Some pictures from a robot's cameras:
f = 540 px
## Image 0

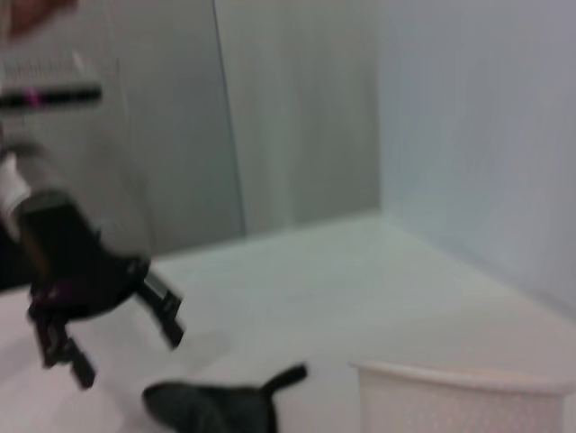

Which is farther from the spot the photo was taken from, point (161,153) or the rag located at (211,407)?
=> point (161,153)
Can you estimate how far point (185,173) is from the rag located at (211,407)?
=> 1599mm
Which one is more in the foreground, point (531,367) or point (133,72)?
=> point (531,367)
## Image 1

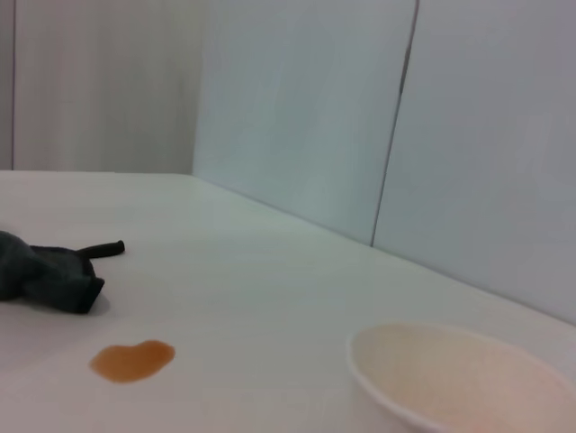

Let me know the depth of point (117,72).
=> 1170mm
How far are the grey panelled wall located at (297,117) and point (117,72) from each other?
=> 635mm
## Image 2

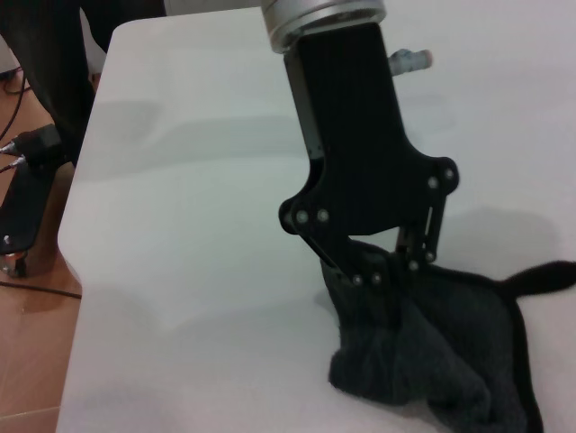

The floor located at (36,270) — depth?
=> 1382mm
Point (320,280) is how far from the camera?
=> 334mm
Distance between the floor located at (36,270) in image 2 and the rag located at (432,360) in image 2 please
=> 1341mm
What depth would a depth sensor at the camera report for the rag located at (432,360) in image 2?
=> 245mm
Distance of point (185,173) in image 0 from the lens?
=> 1972mm
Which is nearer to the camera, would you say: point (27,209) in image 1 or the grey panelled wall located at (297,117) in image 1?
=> point (27,209) in image 1
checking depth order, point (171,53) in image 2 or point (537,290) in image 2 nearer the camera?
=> point (537,290) in image 2
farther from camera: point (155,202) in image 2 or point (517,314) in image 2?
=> point (155,202) in image 2
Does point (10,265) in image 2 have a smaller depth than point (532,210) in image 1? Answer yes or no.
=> no
